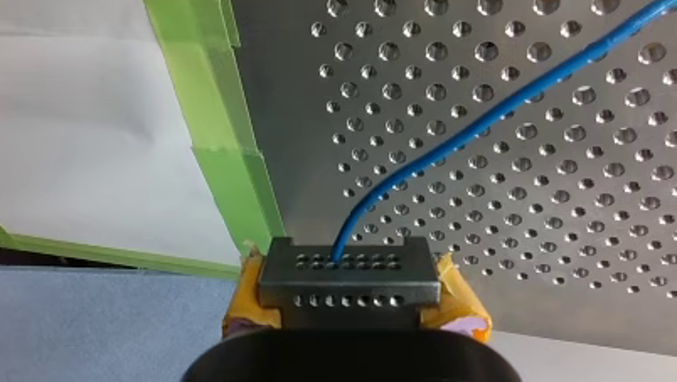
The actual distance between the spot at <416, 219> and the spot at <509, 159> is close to 70mm.
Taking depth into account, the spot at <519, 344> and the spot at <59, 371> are 457mm apart.
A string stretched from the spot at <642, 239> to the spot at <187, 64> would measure 249mm.
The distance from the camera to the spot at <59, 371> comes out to 525mm.
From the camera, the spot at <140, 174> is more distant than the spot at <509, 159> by 89mm.
